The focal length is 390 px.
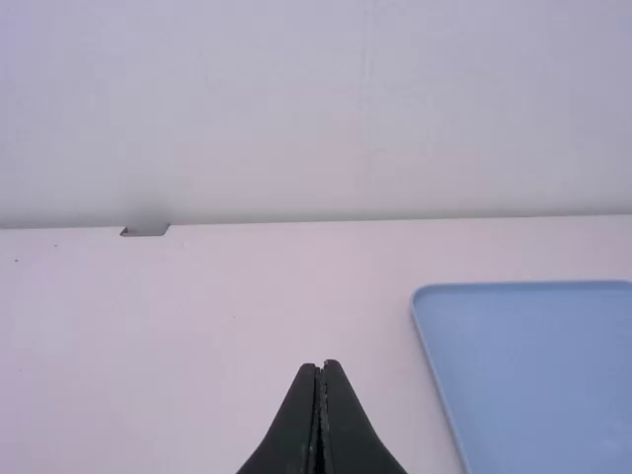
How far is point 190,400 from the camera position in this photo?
0.32 metres

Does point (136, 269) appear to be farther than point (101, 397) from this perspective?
Yes

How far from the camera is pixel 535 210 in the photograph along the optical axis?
59.8 centimetres

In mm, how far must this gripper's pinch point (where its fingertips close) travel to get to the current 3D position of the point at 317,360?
269

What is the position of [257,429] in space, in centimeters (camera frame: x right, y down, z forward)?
(-4.6, 14.5, 29.7)

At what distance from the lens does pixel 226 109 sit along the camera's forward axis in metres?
0.52

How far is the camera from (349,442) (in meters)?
0.06

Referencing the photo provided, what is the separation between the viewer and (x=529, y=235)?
1.775 feet

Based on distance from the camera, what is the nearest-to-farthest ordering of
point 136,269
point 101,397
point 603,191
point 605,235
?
point 101,397, point 136,269, point 605,235, point 603,191

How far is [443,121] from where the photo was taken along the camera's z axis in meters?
0.53

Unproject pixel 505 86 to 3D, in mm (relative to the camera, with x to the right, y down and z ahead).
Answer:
(247, -204, 505)

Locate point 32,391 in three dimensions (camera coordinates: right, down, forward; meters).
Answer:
(-0.245, 0.129, 0.329)

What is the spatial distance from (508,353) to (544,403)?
5.4cm

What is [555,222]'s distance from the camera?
571 mm

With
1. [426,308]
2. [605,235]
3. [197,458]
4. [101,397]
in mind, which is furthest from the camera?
[605,235]

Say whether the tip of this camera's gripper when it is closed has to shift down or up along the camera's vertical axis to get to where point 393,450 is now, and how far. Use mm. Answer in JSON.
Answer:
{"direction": "down", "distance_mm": 118}

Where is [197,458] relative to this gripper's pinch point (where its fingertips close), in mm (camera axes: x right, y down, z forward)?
(-88, 122, 183)

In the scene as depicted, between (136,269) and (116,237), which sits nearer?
(136,269)

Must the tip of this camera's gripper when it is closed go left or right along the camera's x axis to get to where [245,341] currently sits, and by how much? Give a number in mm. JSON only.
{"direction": "left", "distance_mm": 70}

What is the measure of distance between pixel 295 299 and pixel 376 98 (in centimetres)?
28.6

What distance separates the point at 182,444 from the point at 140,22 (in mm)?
467

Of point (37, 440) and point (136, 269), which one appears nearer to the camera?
point (37, 440)

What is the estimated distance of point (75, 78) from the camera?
496mm

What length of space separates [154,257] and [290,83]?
288 mm

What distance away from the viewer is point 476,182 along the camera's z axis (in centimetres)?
57.5

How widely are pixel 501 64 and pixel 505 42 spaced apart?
0.082ft

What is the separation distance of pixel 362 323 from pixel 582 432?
0.20 metres
